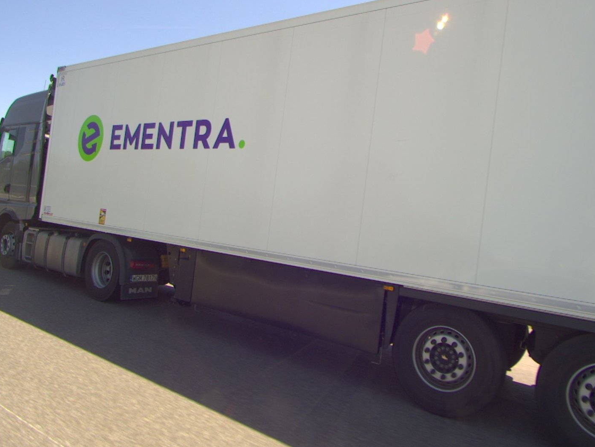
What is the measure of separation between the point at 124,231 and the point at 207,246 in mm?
1855

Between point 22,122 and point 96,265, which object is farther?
point 22,122

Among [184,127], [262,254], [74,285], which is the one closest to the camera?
[262,254]

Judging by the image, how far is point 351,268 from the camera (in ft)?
14.3

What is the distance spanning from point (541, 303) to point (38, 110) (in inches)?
383

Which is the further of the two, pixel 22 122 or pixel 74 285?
pixel 22 122

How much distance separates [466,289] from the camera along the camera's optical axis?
145 inches

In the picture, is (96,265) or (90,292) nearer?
(96,265)

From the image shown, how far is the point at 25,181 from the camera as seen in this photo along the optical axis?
8.87 m

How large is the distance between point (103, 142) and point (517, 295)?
6.65 m

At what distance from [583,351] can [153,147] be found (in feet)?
20.5

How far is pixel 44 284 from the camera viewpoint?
26.3ft

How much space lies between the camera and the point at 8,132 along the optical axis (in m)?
8.93

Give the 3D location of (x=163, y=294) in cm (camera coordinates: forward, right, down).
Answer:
(614, -193, 99)

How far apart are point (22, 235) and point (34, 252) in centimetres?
88

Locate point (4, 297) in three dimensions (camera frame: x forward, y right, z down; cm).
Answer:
(658, -446, 109)

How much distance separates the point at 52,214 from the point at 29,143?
6.93ft

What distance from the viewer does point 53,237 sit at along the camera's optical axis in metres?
8.13

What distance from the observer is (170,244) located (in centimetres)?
606

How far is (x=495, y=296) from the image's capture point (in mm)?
3547

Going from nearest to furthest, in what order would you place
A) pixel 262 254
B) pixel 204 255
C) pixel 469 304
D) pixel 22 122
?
pixel 469 304
pixel 262 254
pixel 204 255
pixel 22 122

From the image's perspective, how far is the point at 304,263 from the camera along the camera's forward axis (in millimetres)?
4705

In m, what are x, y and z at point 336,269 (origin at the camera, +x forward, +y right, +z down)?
(4.45, 0.42, 0.47)
